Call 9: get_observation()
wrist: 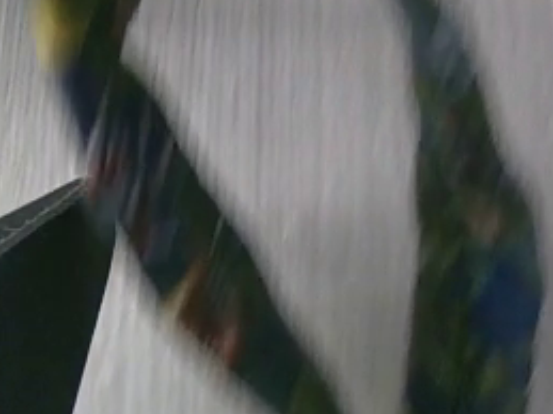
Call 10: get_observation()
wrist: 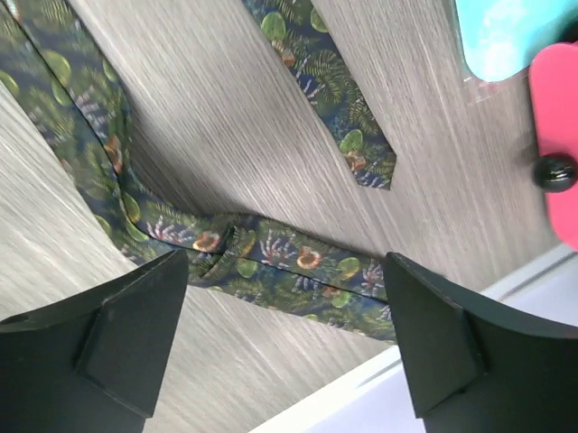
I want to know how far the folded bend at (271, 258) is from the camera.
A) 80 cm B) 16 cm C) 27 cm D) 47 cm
C) 27 cm

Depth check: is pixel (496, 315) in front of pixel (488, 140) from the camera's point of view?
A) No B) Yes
B) Yes

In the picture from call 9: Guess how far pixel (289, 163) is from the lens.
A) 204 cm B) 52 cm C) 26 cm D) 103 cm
C) 26 cm

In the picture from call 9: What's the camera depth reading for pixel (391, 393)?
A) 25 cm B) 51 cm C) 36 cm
A) 25 cm

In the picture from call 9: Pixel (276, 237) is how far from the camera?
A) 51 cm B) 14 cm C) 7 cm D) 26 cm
D) 26 cm

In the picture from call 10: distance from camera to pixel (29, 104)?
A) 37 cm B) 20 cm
B) 20 cm

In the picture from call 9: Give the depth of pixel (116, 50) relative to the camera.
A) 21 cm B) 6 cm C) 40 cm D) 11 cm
D) 11 cm

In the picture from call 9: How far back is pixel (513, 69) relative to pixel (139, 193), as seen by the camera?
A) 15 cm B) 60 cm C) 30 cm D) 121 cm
A) 15 cm

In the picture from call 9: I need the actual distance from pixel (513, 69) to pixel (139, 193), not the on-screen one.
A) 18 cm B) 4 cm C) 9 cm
A) 18 cm

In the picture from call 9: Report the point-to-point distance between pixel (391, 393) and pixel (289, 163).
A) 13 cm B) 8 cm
B) 8 cm

